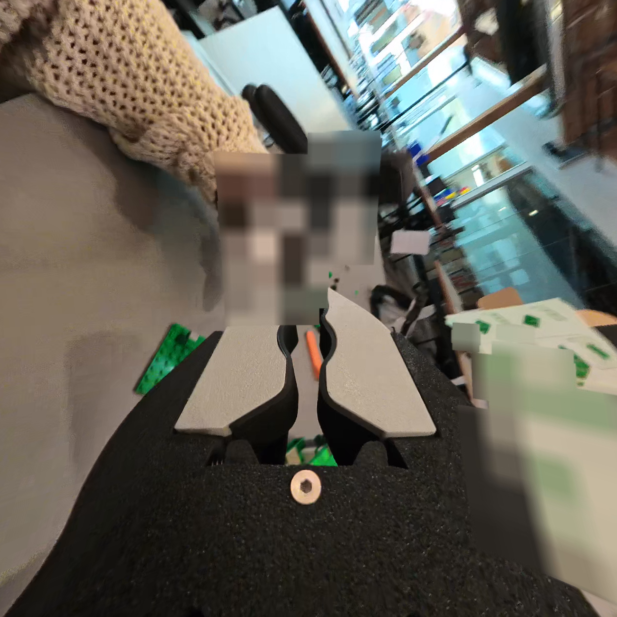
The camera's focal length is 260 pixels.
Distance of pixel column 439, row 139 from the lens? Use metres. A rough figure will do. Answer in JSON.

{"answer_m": 4.60}

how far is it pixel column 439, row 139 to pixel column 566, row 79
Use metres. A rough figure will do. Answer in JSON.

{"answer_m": 1.60}

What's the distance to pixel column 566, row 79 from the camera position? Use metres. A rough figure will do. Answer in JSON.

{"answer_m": 3.51}

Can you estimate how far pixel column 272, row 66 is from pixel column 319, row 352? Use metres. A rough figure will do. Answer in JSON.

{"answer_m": 0.90}

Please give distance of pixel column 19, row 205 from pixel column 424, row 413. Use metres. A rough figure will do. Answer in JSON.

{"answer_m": 0.28}

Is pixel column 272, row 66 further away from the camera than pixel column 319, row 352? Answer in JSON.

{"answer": true}

